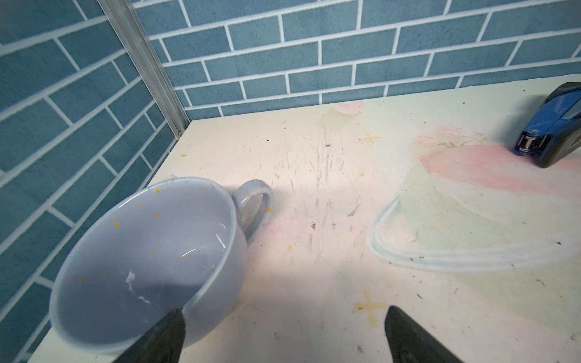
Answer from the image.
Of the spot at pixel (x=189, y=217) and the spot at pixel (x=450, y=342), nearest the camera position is the spot at pixel (x=450, y=342).
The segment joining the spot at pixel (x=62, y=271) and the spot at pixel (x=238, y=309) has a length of 11.6 cm.
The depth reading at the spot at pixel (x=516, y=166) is 22.2 cm.
